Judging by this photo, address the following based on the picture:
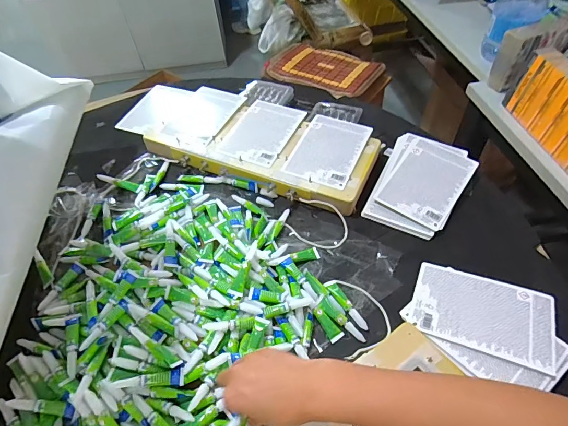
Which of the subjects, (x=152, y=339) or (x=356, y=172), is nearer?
(x=152, y=339)

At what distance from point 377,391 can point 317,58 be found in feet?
3.75

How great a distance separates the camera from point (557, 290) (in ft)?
1.81

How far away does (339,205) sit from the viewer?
0.61 meters

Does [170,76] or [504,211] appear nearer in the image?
[504,211]

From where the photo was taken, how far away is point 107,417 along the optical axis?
422mm

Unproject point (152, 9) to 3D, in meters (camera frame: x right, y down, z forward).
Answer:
(-0.755, -1.164, 2.136)

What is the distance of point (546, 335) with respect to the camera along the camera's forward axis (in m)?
0.46

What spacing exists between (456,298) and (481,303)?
3.1cm

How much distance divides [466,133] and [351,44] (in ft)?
2.35

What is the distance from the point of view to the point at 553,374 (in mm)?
431

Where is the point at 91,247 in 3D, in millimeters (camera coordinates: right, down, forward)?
(-298, 54, 578)

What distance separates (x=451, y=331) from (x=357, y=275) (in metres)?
0.14

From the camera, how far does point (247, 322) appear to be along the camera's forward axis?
483 millimetres

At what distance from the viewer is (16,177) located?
0.44 metres

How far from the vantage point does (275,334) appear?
0.49 meters

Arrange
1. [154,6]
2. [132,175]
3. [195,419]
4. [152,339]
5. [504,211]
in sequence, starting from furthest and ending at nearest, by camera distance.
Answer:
[154,6]
[132,175]
[504,211]
[152,339]
[195,419]

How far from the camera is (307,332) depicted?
49.0 cm

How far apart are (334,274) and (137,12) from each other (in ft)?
7.20

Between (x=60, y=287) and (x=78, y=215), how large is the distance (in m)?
0.14

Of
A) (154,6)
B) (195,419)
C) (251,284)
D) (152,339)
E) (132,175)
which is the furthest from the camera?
(154,6)

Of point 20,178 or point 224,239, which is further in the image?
point 224,239

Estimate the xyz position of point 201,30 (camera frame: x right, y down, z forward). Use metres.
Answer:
(-0.494, -1.090, 2.229)
